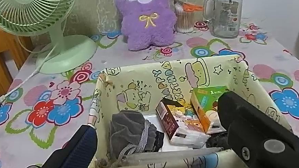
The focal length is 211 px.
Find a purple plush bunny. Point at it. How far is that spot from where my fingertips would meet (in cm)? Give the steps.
Where the fingertips would meet: at (179, 122), depth ≈ 13.1 cm
Purple plush bunny: at (145, 9), depth ≈ 47.5 cm
Ahead = object depth - fingertip depth = 47.5 - 13.1 = 34.4 cm
Right of the fingertips ≈ -8.0 cm
Down from the fingertips ≈ -17.0 cm
Distance = √(ahead² + right² + down²) = √(34.4² + (-8.0)² + (-17.0)²) = 39.2 cm
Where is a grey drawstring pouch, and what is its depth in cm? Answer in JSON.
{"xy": [129, 132], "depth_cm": 21.5}
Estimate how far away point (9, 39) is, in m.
0.471
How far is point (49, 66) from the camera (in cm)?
43.0
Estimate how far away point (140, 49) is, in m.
0.506
